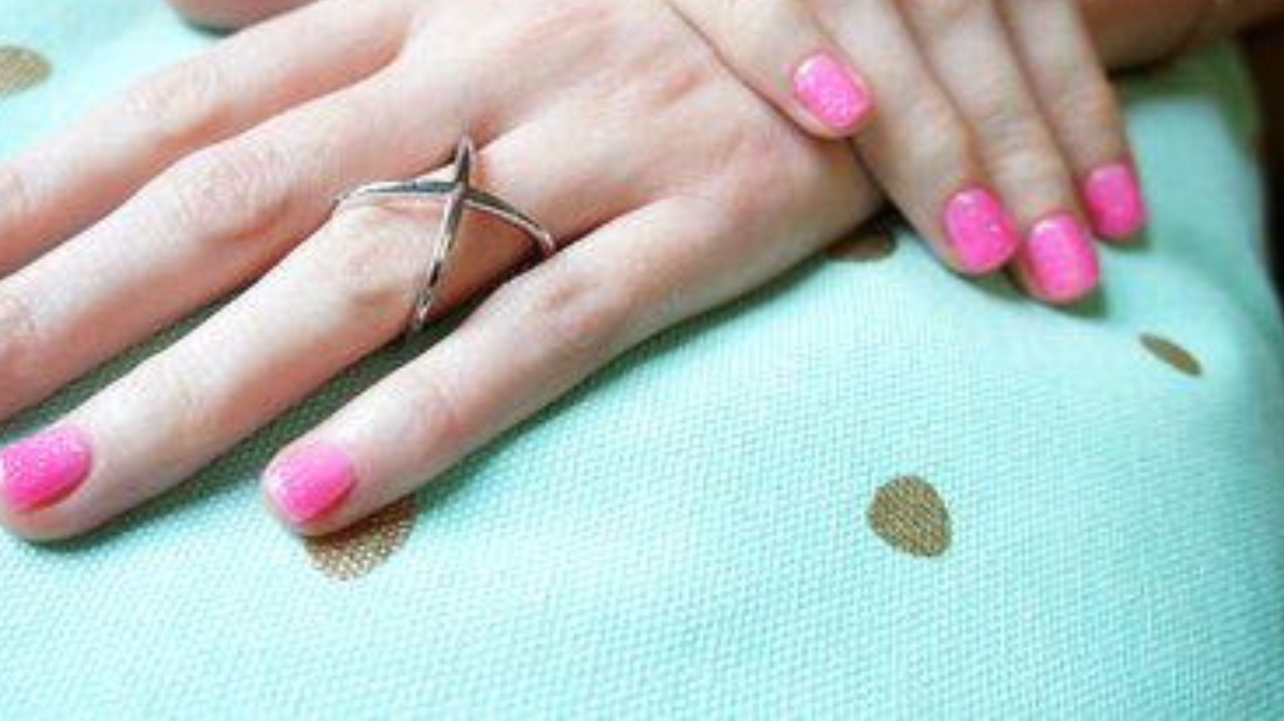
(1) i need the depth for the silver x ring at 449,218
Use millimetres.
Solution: about 231mm
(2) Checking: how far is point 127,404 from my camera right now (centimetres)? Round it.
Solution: about 21cm
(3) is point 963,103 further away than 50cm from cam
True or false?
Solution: false
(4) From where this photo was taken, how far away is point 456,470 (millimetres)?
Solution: about 222mm
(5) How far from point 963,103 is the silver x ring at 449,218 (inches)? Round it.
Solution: about 3in
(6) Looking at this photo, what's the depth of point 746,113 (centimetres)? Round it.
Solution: about 26cm
